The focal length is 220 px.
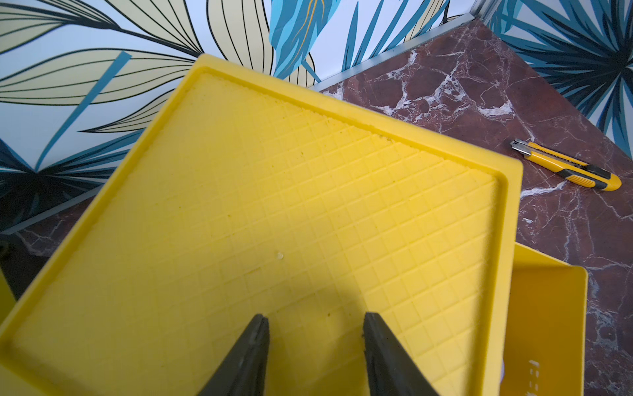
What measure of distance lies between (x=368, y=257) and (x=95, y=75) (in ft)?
1.21

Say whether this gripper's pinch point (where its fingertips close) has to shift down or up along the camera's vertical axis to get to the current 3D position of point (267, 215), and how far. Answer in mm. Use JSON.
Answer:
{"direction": "up", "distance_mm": 41}

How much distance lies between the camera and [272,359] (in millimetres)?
95

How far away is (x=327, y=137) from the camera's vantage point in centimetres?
12.7

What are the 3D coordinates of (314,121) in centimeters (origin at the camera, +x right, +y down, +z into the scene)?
(-0.1, -4.1, 13.0)

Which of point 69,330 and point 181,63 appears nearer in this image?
point 69,330

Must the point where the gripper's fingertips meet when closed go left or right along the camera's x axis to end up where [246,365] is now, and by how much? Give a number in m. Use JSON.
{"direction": "left", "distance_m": 0.021}

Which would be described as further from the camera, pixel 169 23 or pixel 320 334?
pixel 169 23

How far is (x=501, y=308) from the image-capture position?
0.310ft

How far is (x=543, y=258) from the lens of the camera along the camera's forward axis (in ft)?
0.66

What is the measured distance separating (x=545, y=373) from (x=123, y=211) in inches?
12.63

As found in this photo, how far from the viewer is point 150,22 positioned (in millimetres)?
252

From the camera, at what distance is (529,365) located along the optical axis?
190 mm

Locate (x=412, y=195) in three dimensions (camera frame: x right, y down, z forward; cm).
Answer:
(5.0, 0.0, 11.5)

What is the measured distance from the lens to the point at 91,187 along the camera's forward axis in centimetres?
37.8

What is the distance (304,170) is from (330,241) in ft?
0.13

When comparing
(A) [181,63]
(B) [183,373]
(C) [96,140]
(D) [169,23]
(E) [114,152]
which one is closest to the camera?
(B) [183,373]

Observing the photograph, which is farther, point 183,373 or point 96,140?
point 96,140

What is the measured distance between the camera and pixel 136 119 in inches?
12.96

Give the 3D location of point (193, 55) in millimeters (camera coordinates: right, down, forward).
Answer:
(-167, -179, 300)

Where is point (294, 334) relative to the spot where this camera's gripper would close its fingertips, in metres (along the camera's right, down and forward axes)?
(-0.010, 0.006, 0.002)

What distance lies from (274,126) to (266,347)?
0.10 meters

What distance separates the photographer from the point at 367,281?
10.2 cm

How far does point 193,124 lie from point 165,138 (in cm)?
1.8

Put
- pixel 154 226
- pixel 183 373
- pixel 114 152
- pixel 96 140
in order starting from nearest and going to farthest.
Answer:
pixel 183 373 → pixel 154 226 → pixel 96 140 → pixel 114 152

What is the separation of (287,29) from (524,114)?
0.44m

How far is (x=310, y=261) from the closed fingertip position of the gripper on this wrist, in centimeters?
2.4
